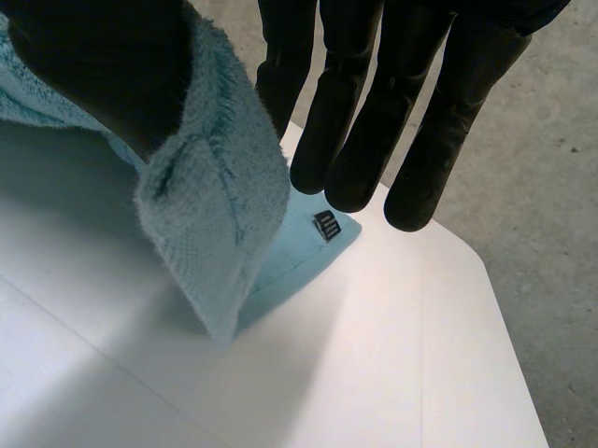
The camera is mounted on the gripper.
- Estimate the camera's range to the surface at [204, 333]. Measure in millimeters.
= 195
- quick q: the surface at [294, 127] under 1000 mm from the cam? (yes/no)
= yes
- Is the camera more than 300 mm away from the surface at [442, 247]? (yes/no)
= yes
- the depth at the surface at [539, 141] in millimeters?
= 557
- How far does the surface at [358, 365] sit from the surface at [204, 333] in millimeters?
= 109
- Which one is closer up, the surface at [377, 421] or the surface at [480, 262]?
= surface at [377, 421]
- how far the surface at [442, 247] from the surface at [539, 141]
Measure in millimeters.
= 224
- Judge whether the surface at [358, 365] lies more than 100 mm away from the camera. (yes/no)
= yes
